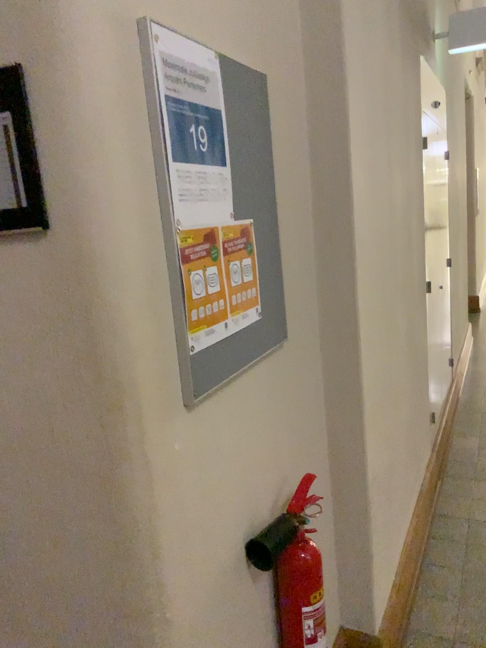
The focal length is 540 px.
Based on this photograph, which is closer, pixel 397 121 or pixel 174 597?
pixel 174 597

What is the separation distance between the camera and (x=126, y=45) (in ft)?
2.52

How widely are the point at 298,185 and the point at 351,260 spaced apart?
27cm

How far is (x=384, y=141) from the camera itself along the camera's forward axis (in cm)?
197

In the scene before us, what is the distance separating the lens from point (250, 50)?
1.15 metres

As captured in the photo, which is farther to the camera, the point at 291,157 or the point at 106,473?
the point at 291,157

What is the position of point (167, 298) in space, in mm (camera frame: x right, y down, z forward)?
(-119, -29, 852)

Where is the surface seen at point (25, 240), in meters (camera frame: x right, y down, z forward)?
(-0.30, -0.11, 0.75)

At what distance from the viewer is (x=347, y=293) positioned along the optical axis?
150cm

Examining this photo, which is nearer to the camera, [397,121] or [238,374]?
[238,374]

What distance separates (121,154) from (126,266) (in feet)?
0.51

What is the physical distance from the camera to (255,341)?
44.1 inches

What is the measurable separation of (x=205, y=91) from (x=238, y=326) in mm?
433

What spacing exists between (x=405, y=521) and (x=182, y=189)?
1833mm

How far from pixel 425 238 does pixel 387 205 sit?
1.63 meters

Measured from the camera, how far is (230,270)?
3.35 ft

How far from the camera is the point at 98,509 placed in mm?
814

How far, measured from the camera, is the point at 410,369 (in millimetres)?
2203

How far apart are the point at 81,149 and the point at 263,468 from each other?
2.63 feet

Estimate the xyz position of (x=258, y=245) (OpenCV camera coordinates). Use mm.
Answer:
(35, -152, 1142)

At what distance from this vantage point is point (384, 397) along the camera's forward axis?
6.47ft

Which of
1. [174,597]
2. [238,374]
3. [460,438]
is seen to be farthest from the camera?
[460,438]

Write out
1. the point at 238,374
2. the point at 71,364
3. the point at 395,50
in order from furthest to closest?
the point at 395,50 > the point at 238,374 > the point at 71,364
